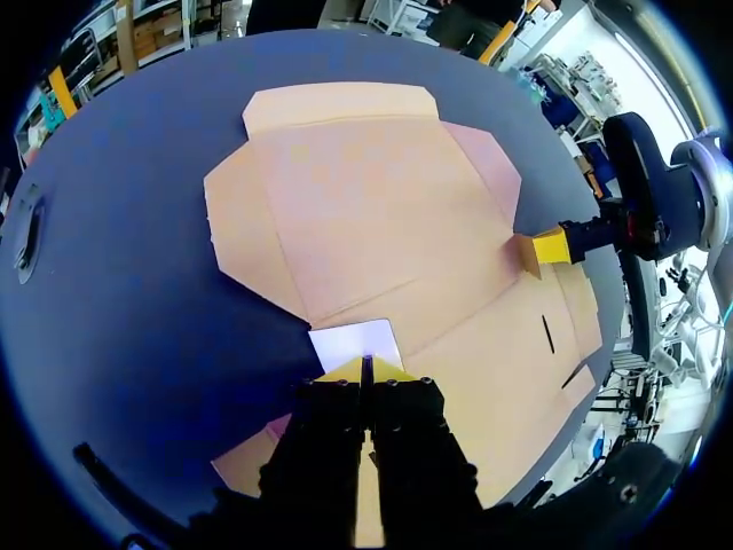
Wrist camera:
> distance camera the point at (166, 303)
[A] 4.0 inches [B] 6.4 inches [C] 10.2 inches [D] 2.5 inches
[A]
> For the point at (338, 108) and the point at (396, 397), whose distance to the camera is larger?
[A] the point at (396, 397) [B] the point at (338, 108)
[B]
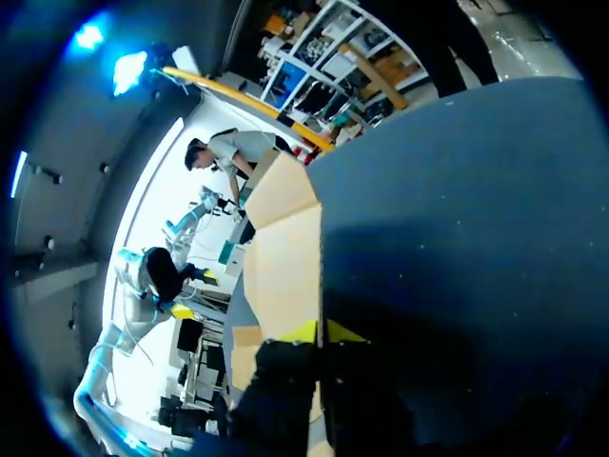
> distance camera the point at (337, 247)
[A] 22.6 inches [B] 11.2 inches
[B]
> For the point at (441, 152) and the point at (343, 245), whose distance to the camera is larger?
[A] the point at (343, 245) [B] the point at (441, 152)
[A]
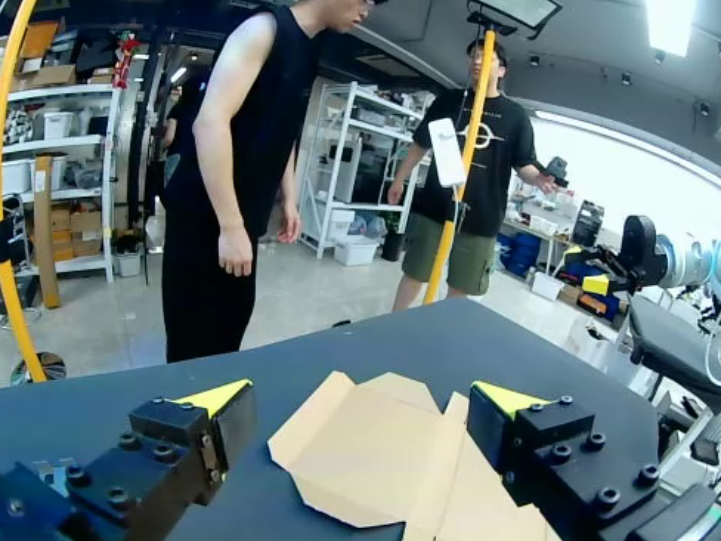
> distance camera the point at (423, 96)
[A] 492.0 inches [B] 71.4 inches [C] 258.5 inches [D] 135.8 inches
[D]
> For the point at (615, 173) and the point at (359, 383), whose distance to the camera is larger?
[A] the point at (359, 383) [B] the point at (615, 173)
[B]
